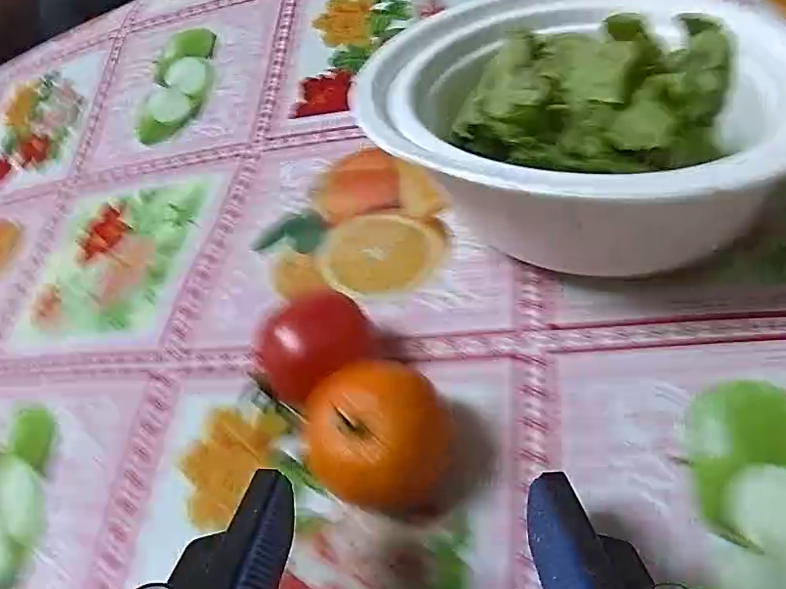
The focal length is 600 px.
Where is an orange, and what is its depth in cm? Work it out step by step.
Location: (376, 255)
Opposite edges: (315, 260), (444, 249)
Span in pixels = √((444 - 315)² + (260 - 249)²) = 129 px
Actual span ≈ 4.6 cm
Distance from the camera = focal length · actual span / span in pixels = 600 · 4.6 / 129 = 21.4 cm
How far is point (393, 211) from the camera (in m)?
0.219
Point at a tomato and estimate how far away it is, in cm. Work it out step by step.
Location: (316, 334)
Opposite edges: (263, 377), (359, 307)
Span in pixels = √((359 - 263)² + (377 - 307)²) = 119 px
Actual span ≈ 3.2 cm
Distance from the camera = focal length · actual span / span in pixels = 600 · 3.2 / 119 = 16.1 cm
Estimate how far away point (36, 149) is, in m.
0.319
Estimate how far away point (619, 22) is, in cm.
16.6
